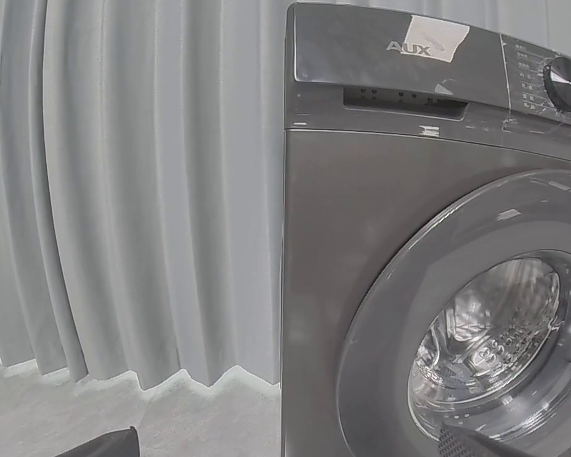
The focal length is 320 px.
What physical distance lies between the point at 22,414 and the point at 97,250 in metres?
0.577

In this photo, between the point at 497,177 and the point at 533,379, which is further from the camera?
the point at 533,379

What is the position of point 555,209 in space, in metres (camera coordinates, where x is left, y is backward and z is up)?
(-0.279, -0.274, 0.028)

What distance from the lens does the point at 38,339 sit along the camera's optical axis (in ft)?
2.790

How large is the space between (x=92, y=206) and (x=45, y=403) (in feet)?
2.114

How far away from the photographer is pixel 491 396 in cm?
42.1

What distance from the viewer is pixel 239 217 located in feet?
2.777

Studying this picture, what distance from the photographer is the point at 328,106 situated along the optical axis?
0.287m

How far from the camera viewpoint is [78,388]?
0.861m

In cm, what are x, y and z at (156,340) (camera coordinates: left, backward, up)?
(39.9, -90.2, -33.6)

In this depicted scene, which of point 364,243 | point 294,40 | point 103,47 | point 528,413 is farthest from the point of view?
point 103,47

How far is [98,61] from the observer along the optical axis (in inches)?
28.49

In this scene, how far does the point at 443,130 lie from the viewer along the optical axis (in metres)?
0.287

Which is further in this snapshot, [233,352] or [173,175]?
[233,352]

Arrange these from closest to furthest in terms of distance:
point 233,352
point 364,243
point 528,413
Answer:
point 364,243 → point 528,413 → point 233,352

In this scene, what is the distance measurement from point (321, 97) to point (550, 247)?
0.291m

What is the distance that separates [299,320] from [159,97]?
0.715m

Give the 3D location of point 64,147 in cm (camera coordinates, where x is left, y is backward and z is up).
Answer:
(58.3, -74.8, 23.0)

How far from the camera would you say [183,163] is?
0.788 metres

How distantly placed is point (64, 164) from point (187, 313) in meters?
0.542

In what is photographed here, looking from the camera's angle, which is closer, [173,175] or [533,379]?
[533,379]

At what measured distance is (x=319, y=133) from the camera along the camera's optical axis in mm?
292

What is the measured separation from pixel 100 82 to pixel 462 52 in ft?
2.683
